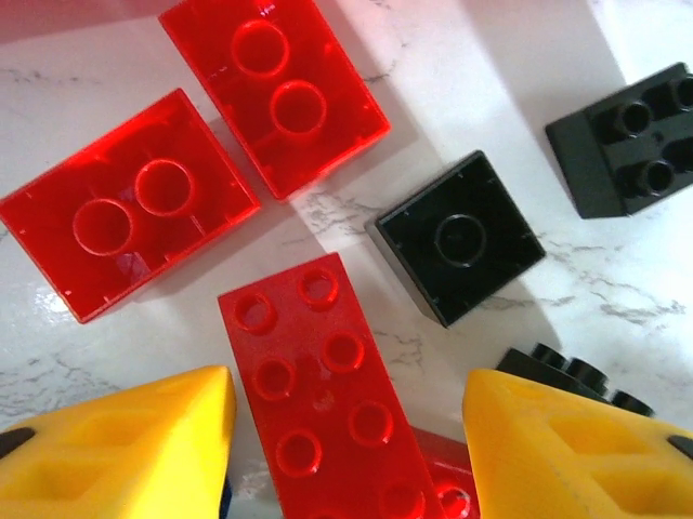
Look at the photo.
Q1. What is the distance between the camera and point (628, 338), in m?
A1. It's 0.134m away.

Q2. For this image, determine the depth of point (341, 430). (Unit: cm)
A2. Estimated at 8.9cm.

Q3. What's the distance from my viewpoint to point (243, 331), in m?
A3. Depth: 0.096m.

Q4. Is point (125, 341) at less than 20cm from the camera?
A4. Yes

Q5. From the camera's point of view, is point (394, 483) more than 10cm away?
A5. No

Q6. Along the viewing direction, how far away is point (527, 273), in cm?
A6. Point (527, 273) sits about 12.9cm away.

